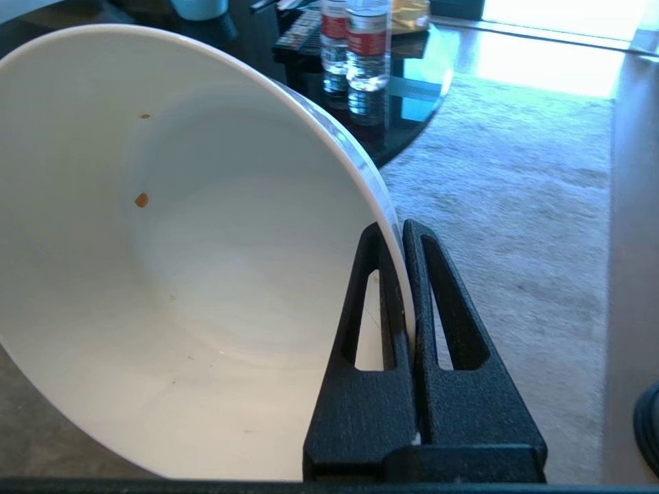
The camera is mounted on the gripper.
Find the real distance, not the image one, between the spot at (586, 217) and the spot at (563, 125). In meters, please. Just the number.
0.41

Give me the depth of the spot at (586, 217). In meters, please. Just the number.
1.09

How far is the spot at (617, 414) to the spot at (408, 171) (meters)? Just the number.
0.80

Of the spot at (587, 213) and the spot at (585, 23), which one is farther from the camera?
spot at (585, 23)

Can you tell how far the spot at (467, 173) is from the camera (meters)? Just the number.
1.26

what depth is the spot at (408, 171) at
In meters, please. Just the number.
1.29

The spot at (563, 125) — depth (meters)? Just the number.
1.36

